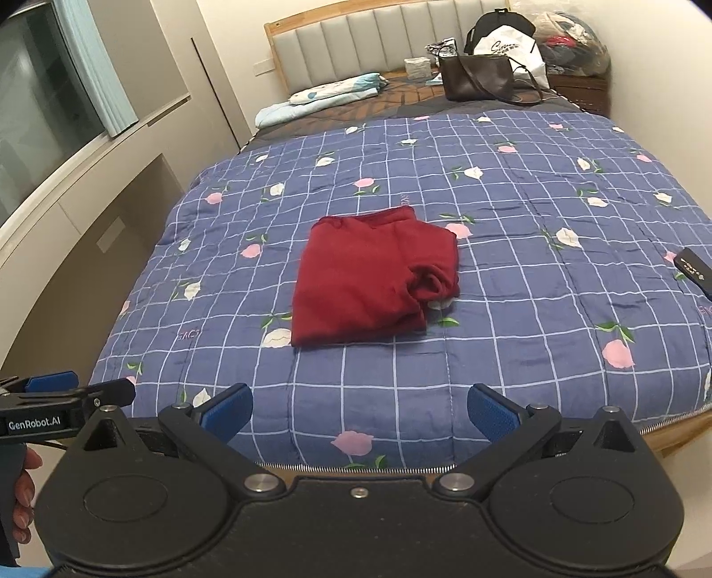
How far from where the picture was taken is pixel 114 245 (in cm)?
150.0

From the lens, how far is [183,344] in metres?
0.530

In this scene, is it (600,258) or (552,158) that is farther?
(552,158)

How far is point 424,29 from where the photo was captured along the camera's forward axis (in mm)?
1329

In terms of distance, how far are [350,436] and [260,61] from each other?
92.13 inches

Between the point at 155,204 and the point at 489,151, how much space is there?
1.641m

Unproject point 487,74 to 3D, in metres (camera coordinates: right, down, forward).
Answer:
(0.485, -0.890, 0.973)

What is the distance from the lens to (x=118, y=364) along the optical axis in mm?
540

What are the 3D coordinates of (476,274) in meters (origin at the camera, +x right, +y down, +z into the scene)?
(0.172, -0.049, 0.475)

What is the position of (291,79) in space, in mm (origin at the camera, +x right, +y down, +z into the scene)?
(-414, -1370, 1622)

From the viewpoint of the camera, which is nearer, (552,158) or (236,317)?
(236,317)

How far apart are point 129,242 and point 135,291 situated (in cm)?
127.0

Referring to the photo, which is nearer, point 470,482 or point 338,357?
point 470,482

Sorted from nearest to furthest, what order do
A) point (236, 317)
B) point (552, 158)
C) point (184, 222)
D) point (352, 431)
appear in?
1. point (352, 431)
2. point (236, 317)
3. point (552, 158)
4. point (184, 222)

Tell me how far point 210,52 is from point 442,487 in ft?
8.203

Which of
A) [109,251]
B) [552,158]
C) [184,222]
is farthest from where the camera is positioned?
[109,251]

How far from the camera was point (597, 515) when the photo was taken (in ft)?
0.128

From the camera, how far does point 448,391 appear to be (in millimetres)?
379

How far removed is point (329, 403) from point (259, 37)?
90.54 inches

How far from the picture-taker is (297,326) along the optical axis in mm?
462

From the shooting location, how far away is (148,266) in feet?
2.479

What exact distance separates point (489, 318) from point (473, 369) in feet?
0.257

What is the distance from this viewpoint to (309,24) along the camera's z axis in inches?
53.70
